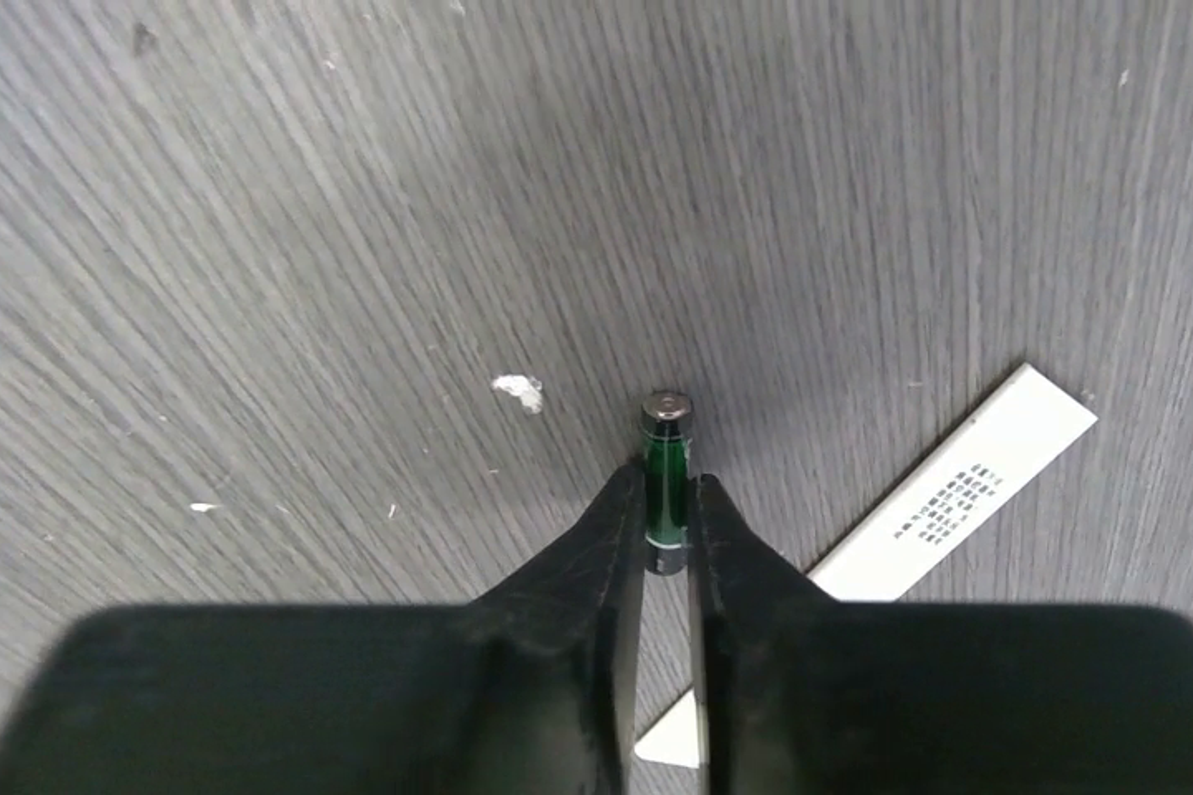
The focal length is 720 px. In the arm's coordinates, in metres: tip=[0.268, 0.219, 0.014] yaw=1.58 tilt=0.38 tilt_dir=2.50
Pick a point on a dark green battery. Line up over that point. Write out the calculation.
Dark green battery: pixel (665, 472)
Spot straight below the gripper: (663, 480)
Error right in the image ~ 0.000 m
Error up in the image ~ 0.006 m
Image right, in the arm's axes = (cos(yaw), sin(yaw)) = (cos(1.58), sin(1.58)) = (-0.009, 1.000)
Image up, in the arm's axes = (-sin(yaw), cos(yaw)) = (-1.000, -0.009)
Move = error right * image right + error up * image up = 0.000 * (-0.009, 1.000) + 0.006 * (-1.000, -0.009) = (-0.006, 0.000) m
New position = tip + move = (0.268, 0.219) + (-0.006, 0.000) = (0.262, 0.219) m
Length of the move = sqrt((-0.006)**2 + 0.000**2) = 0.006 m
Lined up to begin with (within 0.02 m)? 0.006 < 0.02, so yes
